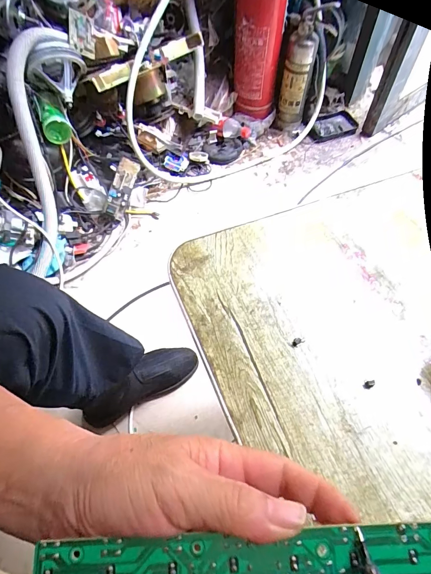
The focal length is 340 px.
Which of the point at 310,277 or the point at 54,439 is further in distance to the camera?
the point at 310,277

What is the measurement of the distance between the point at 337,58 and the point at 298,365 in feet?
4.177

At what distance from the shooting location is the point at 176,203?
1.061 metres

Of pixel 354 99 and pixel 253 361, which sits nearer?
pixel 253 361

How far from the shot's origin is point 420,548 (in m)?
0.159

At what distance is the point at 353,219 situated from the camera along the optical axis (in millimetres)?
395

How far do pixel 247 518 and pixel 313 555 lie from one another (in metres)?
0.036

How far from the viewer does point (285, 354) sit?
0.306 metres

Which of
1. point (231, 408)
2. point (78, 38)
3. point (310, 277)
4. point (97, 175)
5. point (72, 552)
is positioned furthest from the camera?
point (97, 175)

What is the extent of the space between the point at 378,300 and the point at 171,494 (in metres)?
0.270

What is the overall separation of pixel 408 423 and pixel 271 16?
112.6 centimetres

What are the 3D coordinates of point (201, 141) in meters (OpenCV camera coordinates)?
(-0.047, -0.496, 1.152)

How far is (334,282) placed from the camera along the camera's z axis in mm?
350

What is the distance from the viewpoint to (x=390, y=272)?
356mm

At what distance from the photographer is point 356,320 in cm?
32.5

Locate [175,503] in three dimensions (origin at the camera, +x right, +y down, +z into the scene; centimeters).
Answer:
(-1.8, 9.8, 15.3)

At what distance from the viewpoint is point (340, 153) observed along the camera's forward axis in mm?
1174

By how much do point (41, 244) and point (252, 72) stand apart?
0.834 meters

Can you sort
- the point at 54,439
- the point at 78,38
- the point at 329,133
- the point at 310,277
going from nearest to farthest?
the point at 54,439 → the point at 310,277 → the point at 78,38 → the point at 329,133

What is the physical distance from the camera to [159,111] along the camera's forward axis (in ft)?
3.451

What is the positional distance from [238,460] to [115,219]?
0.899 metres

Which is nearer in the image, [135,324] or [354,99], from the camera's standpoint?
[135,324]

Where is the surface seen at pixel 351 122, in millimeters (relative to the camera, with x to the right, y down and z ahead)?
(496, -602, 1232)
